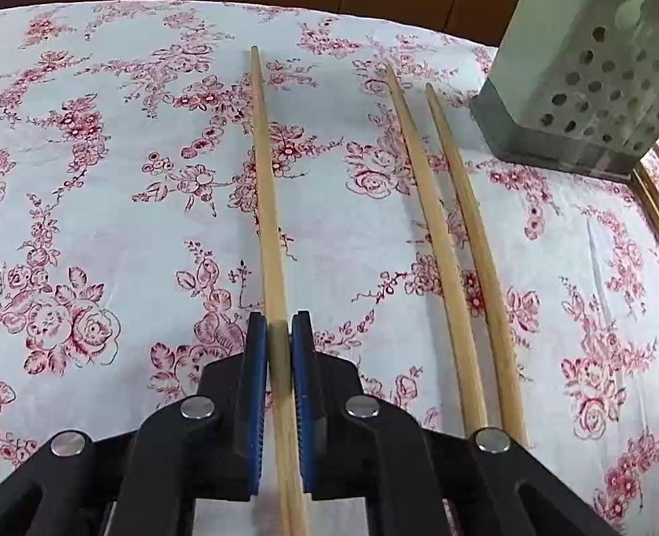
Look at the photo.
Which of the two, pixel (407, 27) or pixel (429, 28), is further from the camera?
pixel (429, 28)

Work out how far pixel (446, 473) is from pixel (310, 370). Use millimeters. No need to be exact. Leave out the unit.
38

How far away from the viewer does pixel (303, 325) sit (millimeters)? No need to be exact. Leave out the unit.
113

